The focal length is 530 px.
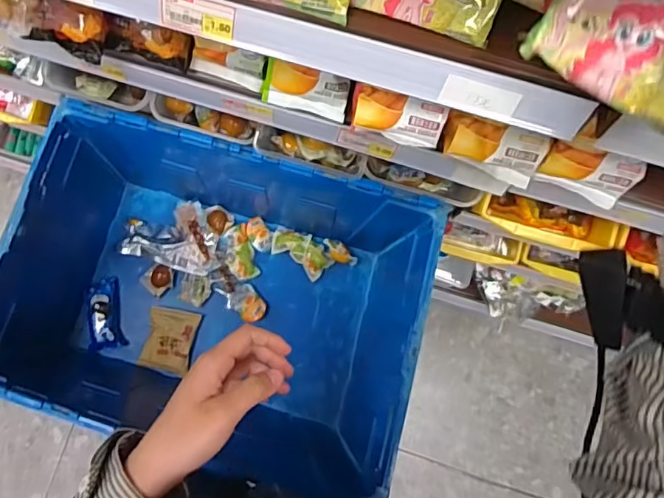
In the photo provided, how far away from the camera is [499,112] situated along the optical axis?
466 millimetres

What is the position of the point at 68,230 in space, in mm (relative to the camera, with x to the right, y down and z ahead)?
(-442, -30, 836)

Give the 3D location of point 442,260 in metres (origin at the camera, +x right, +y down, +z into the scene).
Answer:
(0.233, 0.020, 1.199)

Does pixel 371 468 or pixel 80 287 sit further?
pixel 80 287

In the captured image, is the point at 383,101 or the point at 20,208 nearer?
the point at 383,101

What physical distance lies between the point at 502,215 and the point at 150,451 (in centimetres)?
58.9

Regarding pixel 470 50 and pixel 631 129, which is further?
pixel 631 129

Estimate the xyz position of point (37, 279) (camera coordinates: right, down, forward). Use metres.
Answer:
(-0.459, 0.048, 0.781)

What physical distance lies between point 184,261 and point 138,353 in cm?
18.0

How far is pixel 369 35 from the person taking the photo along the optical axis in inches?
17.44

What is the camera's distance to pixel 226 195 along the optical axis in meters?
0.954

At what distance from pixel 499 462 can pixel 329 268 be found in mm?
757

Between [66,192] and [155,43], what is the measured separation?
0.359 meters

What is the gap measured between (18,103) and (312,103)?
2.254ft

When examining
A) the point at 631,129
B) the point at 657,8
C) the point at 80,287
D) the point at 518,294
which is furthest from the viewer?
the point at 518,294

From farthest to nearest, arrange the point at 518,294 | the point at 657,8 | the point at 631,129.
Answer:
the point at 518,294, the point at 631,129, the point at 657,8

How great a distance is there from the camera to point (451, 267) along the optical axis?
3.964ft

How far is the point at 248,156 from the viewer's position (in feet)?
2.367

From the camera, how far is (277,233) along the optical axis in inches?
38.49

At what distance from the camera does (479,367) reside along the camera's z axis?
4.785 feet

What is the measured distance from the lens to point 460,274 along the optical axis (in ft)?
3.978

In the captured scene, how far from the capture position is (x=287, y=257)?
977 mm

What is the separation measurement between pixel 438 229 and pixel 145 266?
525mm
